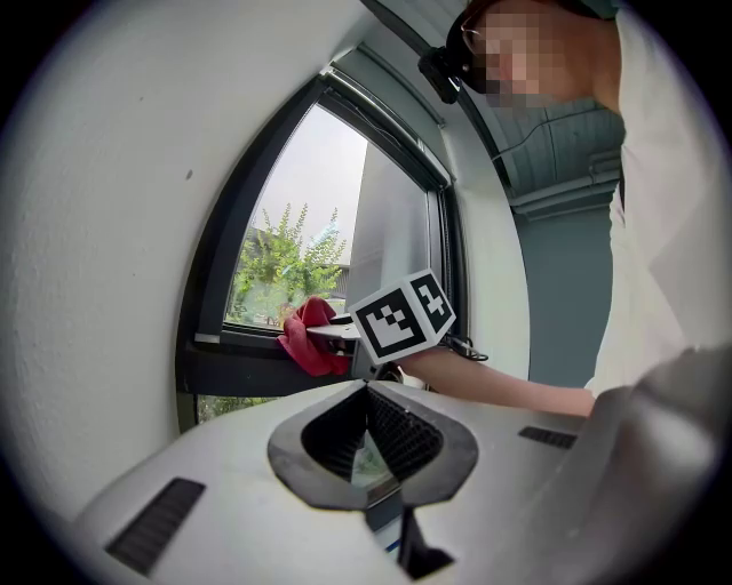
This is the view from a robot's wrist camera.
the spot at pixel [463, 270] vs the cloth at [305, 337] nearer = the cloth at [305, 337]
closer: the spot at pixel [366, 375] or the spot at pixel [421, 146] = the spot at pixel [366, 375]
estimated depth of the spot at pixel [444, 355] = 6.8 inches
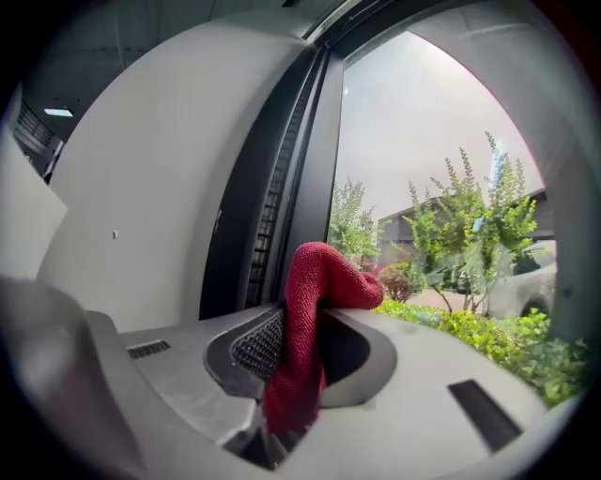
the spot at pixel [281, 360] vs the spot at pixel [209, 187] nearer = the spot at pixel [281, 360]
closer: the cloth at [305, 328] or the spot at pixel [264, 146] = the cloth at [305, 328]
estimated depth of the spot at pixel [199, 271] = 5.0 inches
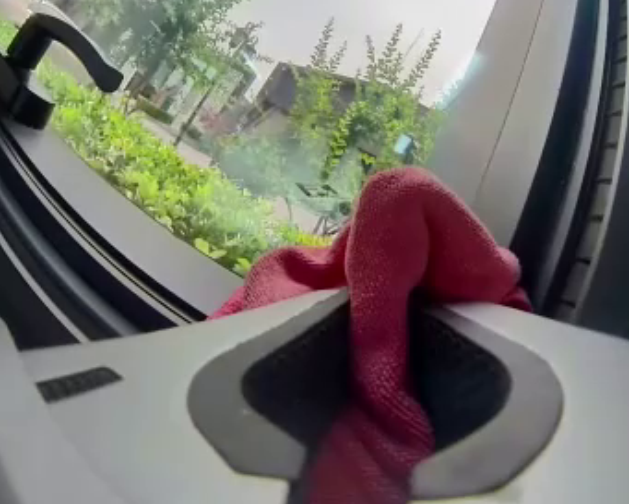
the spot at pixel [506, 353] vs the bunched cloth at [412, 259] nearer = the spot at pixel [506, 353]
closer: the spot at pixel [314, 407] or the spot at pixel [598, 264] = the spot at pixel [598, 264]
estimated depth of the spot at pixel [454, 303] = 3.7 inches
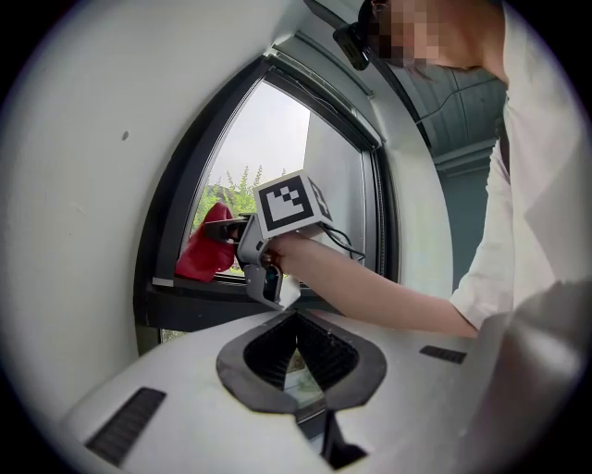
the cloth at [204, 245] vs the spot at pixel [289, 214] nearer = the spot at pixel [289, 214]
estimated depth of the spot at pixel [179, 231] = 6.8 inches
